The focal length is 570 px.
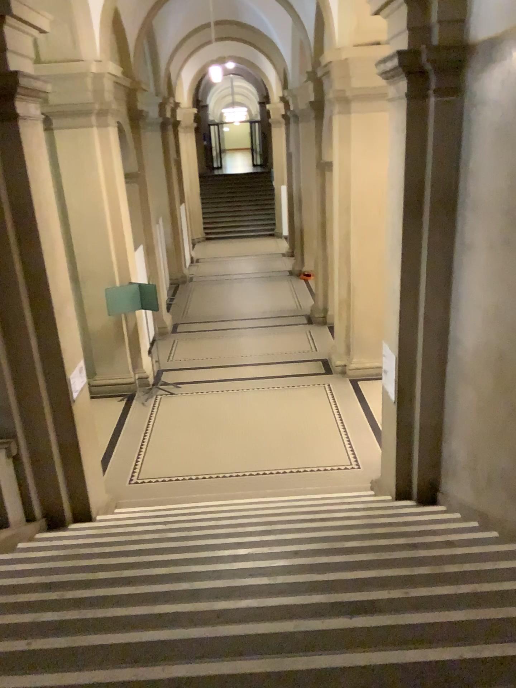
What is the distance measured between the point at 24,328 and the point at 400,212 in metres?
3.16

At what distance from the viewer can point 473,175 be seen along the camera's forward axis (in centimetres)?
388

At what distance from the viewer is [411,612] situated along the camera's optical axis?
2.49m

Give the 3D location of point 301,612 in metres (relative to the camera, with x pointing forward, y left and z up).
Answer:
(2.51, -0.19, -1.22)

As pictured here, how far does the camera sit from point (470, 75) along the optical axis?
374 centimetres

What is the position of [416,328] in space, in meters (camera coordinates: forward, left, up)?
(4.66, -1.31, 0.07)

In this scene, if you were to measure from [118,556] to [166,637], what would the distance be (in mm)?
1545

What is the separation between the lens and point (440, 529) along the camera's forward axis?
3.87 meters

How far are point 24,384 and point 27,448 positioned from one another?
55cm

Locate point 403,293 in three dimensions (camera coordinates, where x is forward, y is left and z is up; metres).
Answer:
(4.62, -1.19, 0.35)

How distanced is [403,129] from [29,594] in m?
4.01

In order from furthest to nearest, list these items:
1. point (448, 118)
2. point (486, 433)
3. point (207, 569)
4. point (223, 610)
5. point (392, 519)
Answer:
point (392, 519)
point (448, 118)
point (486, 433)
point (207, 569)
point (223, 610)

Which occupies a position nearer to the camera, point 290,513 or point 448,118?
point 448,118

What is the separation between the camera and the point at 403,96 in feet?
14.1

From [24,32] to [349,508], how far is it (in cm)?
456

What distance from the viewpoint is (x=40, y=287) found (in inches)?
183

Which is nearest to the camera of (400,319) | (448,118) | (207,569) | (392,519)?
(207,569)

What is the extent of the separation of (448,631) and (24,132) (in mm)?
4776

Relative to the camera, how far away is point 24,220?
4508 mm

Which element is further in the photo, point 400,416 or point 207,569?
point 400,416

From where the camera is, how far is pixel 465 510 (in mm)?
4273

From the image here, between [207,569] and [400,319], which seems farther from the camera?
[400,319]

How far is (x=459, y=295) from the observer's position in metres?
4.23
